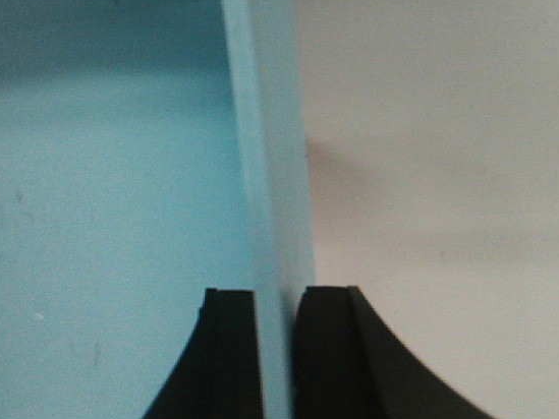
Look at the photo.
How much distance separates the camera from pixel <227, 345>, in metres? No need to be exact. 0.09 metres
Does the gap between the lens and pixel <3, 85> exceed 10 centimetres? Yes
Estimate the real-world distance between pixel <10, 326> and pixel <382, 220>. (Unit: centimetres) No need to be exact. 23 centimetres
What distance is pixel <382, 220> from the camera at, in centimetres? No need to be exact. 34 centimetres
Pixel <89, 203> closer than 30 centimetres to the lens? Yes
